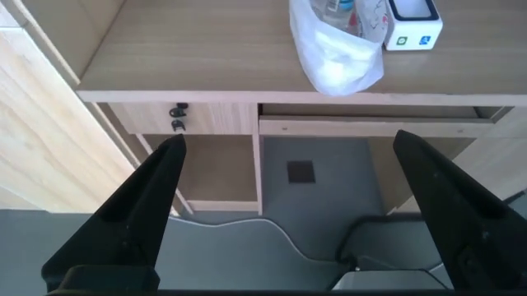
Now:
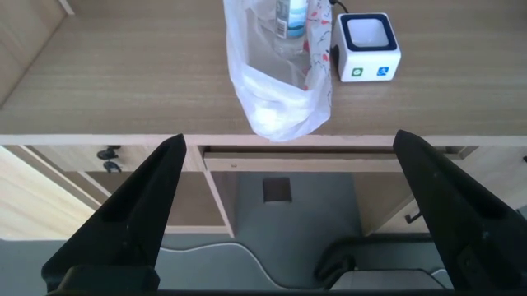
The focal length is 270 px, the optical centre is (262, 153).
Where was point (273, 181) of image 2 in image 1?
[297, 164]
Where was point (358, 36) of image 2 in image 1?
[403, 8]
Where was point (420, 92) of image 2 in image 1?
[457, 60]
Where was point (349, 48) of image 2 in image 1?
[396, 18]
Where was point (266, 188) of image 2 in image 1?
[290, 171]
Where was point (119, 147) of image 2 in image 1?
[187, 107]
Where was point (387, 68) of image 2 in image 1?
[429, 37]
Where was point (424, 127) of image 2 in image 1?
[460, 89]
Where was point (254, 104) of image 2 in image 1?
[323, 59]
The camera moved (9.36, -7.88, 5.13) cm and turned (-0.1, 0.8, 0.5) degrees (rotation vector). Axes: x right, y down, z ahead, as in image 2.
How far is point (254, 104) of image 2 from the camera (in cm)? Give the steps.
Same point in image 1: (323, 59)
Lens distortion: small
Without the rotation = (323, 59) rotated by (0.1, -0.8, -0.5) degrees = (318, 58)
Shift in x = 318 − 254 = 64 px
Pixels from centre = 318 − 262 = 56 px
Depth = (focal length × move right − pixels from centre × move ahead) ÷ shift = (270 × 9.36 − 56 × 5.13) ÷ 64 = (2527.2 − 287.28) ÷ 64 = 2239.92 ÷ 64 = 35.0 cm
